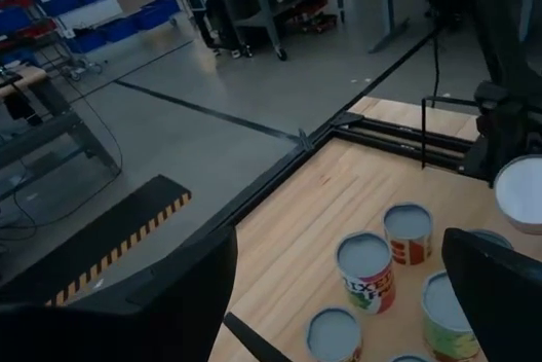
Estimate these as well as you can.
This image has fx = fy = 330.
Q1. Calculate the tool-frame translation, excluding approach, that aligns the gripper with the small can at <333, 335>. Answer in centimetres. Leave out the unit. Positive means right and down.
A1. (0.8, 22.7)

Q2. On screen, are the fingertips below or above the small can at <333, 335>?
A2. above

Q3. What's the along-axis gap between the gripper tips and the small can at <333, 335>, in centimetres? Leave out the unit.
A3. 19.8

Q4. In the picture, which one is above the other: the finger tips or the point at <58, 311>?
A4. the finger tips

